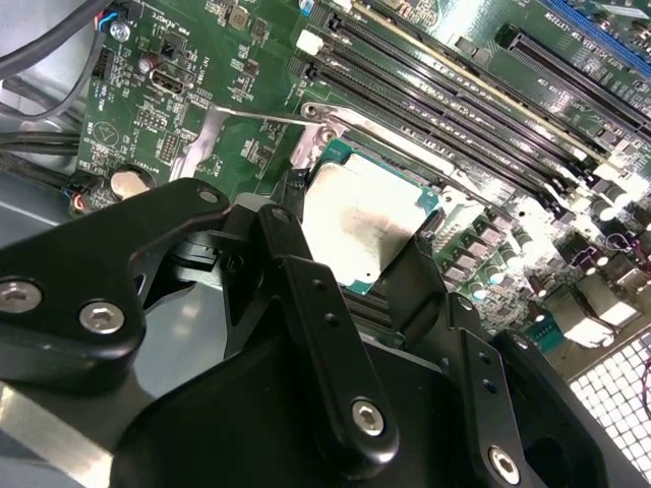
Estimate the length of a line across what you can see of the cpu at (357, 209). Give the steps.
Real span ≈ 4.4 cm
Opposite edges: (317, 171), (400, 250)
Span in the image = √((400 - 317)² + (250 - 171)²) = 115 px
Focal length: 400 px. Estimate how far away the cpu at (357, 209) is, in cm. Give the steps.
Depth = focal length · real span / span in the image = 400 · 4.4 / 115 = 15.3 cm
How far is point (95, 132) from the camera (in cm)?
19.8
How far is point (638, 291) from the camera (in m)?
0.224
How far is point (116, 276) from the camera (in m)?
0.074
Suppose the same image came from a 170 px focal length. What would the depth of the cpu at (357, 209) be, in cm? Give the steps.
Depth = focal length · real span / span in the image = 170 · 4.4 / 115 = 6.5 cm
